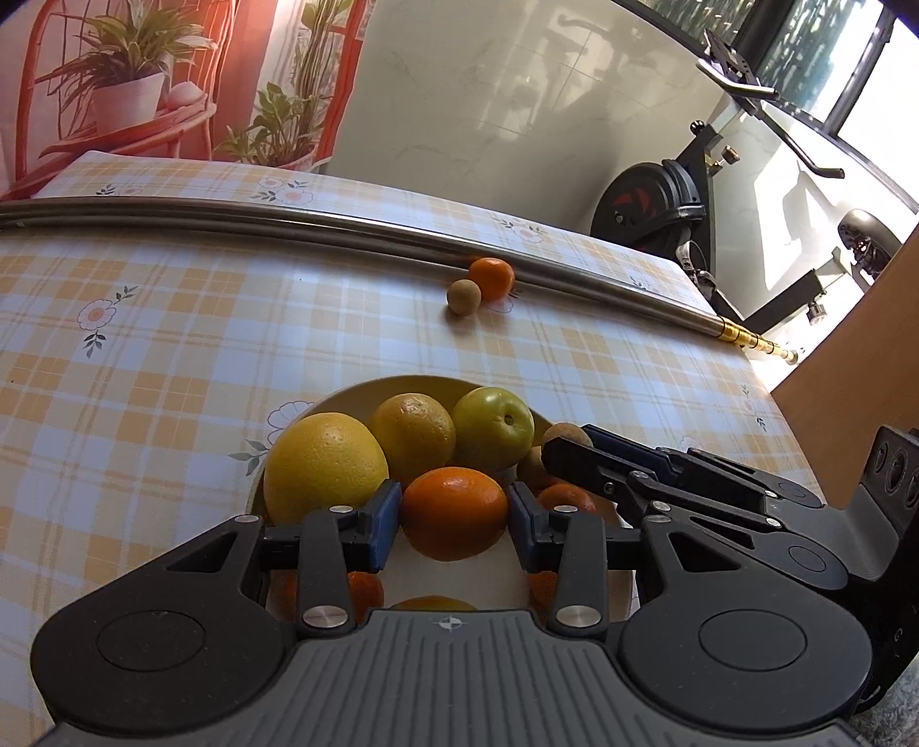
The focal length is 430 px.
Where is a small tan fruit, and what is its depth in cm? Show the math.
Pixel: (464, 296)
Opposite edges: (464, 278), (464, 316)
Span in the image = 316 - 278 = 38 px
Real span ≈ 2.9 cm
Distance = focal length * real span / span in the image = 430 * 2.9 / 38 = 32.8 cm
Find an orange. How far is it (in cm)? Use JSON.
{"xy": [454, 509], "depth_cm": 12.4}
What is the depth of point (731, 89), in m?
0.627
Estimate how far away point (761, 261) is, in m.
1.037
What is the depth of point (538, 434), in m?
0.250
